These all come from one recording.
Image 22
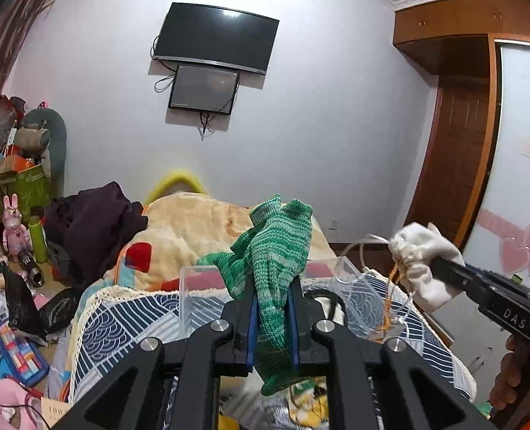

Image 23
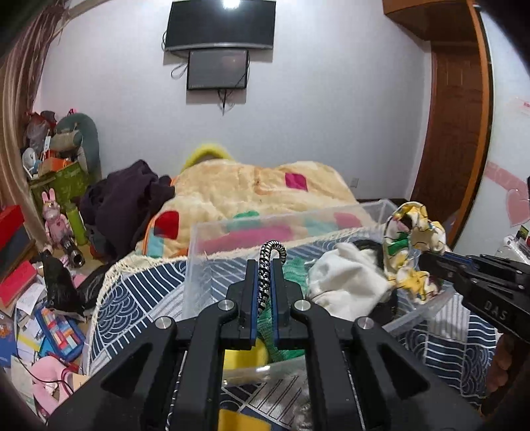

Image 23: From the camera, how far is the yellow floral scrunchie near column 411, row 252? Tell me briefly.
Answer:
Roughly 141 millimeters.
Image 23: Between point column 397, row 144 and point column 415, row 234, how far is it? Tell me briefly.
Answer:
About 2082 millimeters.
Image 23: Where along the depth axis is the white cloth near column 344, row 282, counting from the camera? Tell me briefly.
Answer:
It's roughly 159 millimeters from the lens.
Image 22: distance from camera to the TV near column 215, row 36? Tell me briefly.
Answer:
I'd estimate 1100 millimeters.
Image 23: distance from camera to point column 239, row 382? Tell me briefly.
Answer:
Point column 239, row 382 sits about 128 millimeters away.
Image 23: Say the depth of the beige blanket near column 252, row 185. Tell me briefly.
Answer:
The beige blanket near column 252, row 185 sits about 676 millimeters away.
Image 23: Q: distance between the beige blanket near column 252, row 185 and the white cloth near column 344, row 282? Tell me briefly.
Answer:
Roughly 552 millimeters in a straight line.
